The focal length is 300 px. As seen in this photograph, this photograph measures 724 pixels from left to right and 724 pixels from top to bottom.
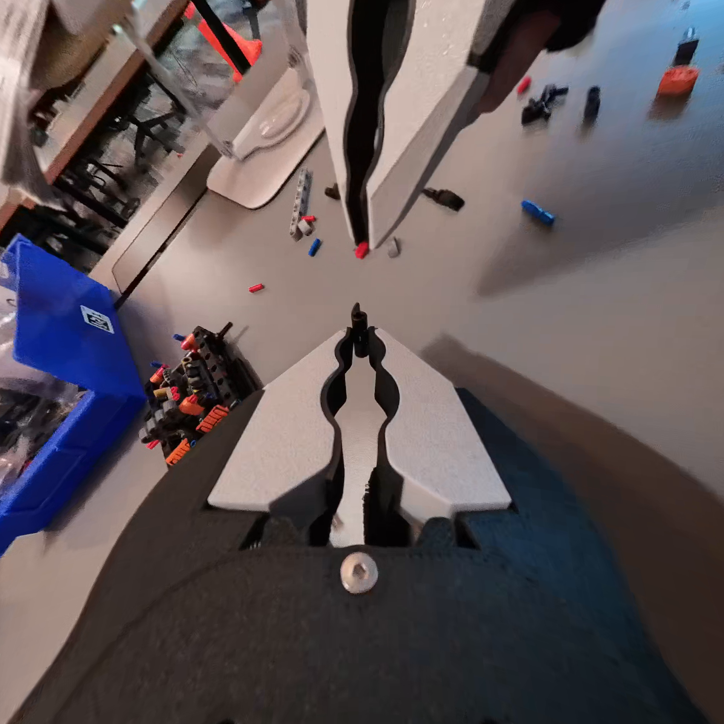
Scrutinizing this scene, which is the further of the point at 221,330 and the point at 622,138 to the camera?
the point at 221,330

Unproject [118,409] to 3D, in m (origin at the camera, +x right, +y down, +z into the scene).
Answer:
(-0.222, 0.043, 0.277)

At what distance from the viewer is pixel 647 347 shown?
5.46 inches

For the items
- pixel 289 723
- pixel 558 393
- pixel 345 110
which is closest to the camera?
pixel 289 723

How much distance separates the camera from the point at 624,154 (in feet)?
0.565

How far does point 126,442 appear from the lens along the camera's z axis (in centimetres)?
30.1

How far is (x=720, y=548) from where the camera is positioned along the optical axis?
0.360 feet

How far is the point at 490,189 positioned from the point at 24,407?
0.444 meters

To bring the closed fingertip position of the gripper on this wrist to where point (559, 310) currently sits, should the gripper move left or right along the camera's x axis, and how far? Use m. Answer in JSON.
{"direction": "right", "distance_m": 0.105}

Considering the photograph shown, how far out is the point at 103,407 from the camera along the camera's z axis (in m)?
0.266

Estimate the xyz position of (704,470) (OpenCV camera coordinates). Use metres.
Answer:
(0.133, 0.042, 0.118)

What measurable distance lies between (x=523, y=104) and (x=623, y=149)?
0.273 ft

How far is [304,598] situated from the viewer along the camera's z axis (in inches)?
1.82

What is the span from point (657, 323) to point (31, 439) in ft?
1.580

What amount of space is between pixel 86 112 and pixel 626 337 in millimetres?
1809

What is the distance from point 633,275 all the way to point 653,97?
118 millimetres

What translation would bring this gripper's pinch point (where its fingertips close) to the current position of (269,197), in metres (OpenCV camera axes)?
(-0.099, -0.161, 0.174)

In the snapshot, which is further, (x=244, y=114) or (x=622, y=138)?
(x=244, y=114)

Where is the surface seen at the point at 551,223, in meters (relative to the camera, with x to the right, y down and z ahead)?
(0.111, -0.081, 0.178)

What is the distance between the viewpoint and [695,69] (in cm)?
16.1

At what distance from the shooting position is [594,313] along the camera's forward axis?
15.3 centimetres

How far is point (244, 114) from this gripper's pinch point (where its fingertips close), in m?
0.477

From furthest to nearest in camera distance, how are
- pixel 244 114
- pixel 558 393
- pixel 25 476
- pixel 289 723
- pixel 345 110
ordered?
pixel 244 114 > pixel 25 476 > pixel 558 393 > pixel 345 110 > pixel 289 723

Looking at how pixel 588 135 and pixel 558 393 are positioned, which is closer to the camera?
pixel 558 393

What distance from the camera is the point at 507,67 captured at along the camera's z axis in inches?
3.66

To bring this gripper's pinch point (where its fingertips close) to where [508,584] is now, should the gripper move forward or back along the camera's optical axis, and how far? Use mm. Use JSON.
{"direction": "back", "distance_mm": 104}

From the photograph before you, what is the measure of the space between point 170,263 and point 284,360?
26.8 centimetres
